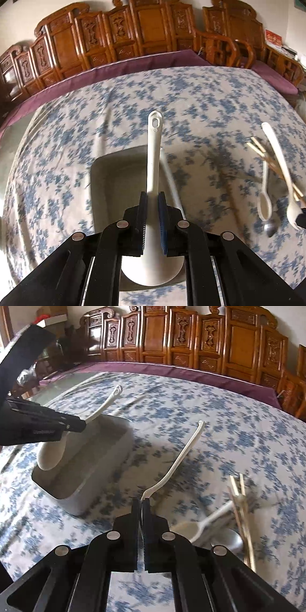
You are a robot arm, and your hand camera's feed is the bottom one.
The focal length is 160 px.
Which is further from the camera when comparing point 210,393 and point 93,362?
point 93,362

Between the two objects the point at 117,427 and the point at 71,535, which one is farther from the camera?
the point at 117,427

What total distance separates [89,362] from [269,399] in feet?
5.56

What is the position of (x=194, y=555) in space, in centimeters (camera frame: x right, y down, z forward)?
(2.0, 4.3, 6.3)

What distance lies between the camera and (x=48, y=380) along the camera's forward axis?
1.19 m

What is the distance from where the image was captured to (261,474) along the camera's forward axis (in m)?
0.29

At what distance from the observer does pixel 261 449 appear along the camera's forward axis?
0.34 meters

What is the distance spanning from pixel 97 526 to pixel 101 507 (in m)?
0.03

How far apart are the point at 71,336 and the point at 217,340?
5.410 feet

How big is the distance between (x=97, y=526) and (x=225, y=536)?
0.648 feet

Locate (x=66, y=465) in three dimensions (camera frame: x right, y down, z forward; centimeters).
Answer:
(-18.5, 1.3, 31.6)

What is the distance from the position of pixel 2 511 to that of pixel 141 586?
0.33m

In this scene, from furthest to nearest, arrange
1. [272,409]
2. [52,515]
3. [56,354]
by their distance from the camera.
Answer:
[56,354] > [272,409] > [52,515]

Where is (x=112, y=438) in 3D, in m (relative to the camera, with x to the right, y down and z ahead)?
(-0.091, -0.048, 0.362)

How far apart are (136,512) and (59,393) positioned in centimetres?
75.3

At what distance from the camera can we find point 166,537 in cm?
7.7

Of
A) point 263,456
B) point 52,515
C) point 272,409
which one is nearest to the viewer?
point 52,515

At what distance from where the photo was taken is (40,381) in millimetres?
1246

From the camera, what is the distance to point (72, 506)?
21.8 cm

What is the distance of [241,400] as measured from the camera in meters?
0.50

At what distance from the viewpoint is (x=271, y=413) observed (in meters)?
0.46

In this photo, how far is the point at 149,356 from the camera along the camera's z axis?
1210 mm

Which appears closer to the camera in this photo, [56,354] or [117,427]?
[117,427]
